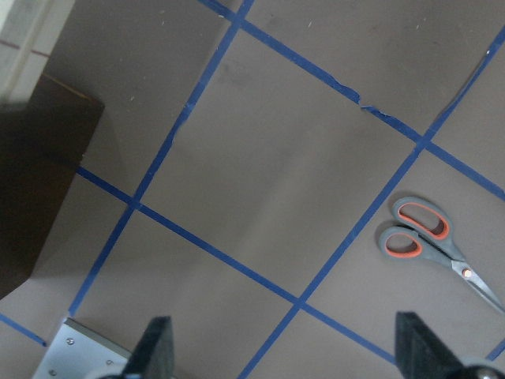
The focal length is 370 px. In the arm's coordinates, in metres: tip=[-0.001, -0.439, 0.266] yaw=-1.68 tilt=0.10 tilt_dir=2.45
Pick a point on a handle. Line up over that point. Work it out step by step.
Handle: at (439, 236)
Spot straight below the gripper: (279, 196)
Offset right in the image ~ 0.181 m
Offset up in the image ~ -0.049 m
Image right, in the arm's axes = (cos(yaw), sin(yaw)) = (cos(-1.68), sin(-1.68)) = (-0.109, -0.994)
Image up, in the arm's axes = (-sin(yaw), cos(yaw)) = (0.994, -0.109)
Move = offset right * image right + offset up * image up = 0.181 * (-0.109, -0.994) + (-0.049) * (0.994, -0.109) = (-0.068, -0.175) m
New position = tip + move = (-0.001, -0.439) + (-0.068, -0.175) = (-0.069, -0.614) m
Distance to move = sqrt((-0.068)**2 + (-0.175)**2) = 0.188 m
Lined up before moving (within 0.02 m)? 0.188 >= 0.02, so no
